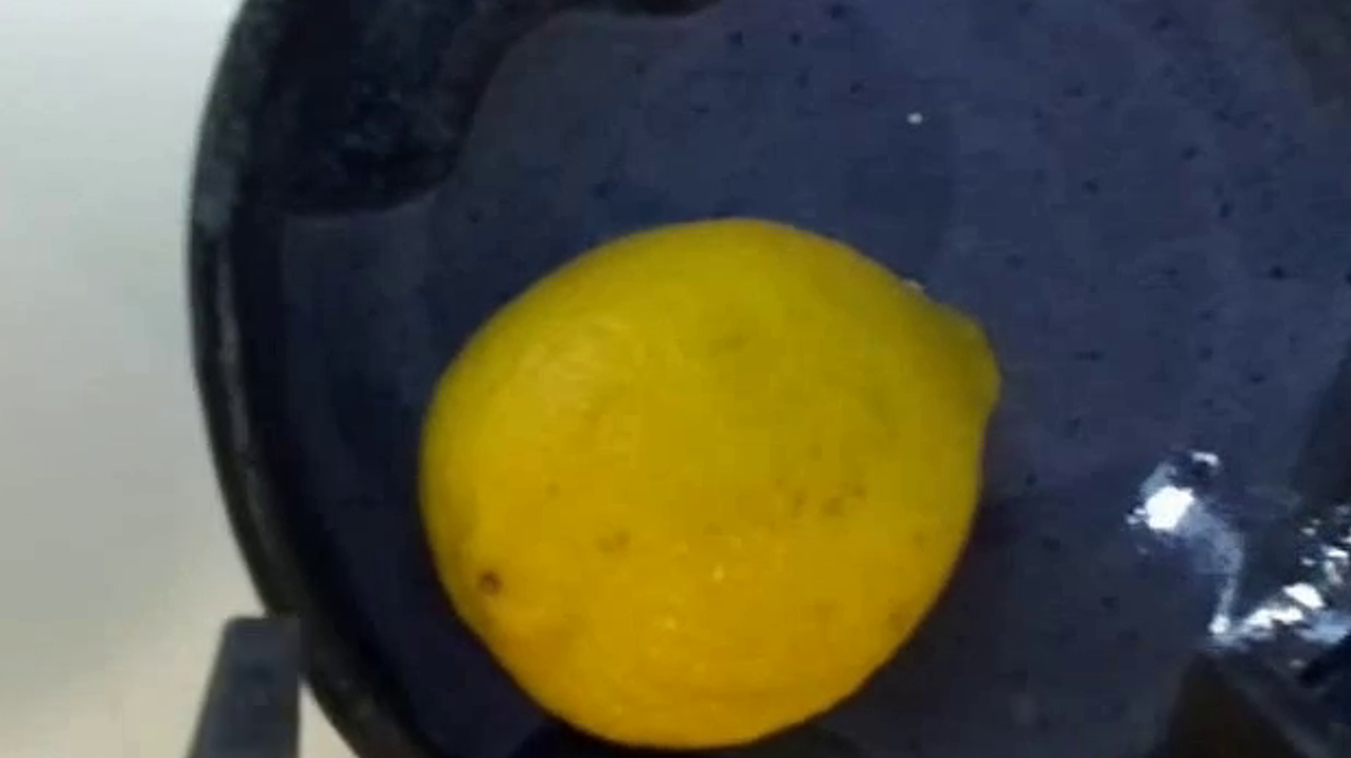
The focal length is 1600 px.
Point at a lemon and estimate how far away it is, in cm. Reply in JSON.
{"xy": [711, 483], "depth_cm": 18.4}
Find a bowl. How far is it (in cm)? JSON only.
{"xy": [1244, 147], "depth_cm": 22.9}
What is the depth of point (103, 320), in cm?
25.4
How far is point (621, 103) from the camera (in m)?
0.236
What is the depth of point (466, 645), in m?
0.221
